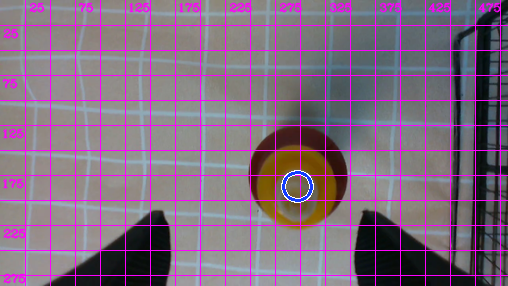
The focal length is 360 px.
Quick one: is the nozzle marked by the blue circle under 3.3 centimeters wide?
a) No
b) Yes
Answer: b
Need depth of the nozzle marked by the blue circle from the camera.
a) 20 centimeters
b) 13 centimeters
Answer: b
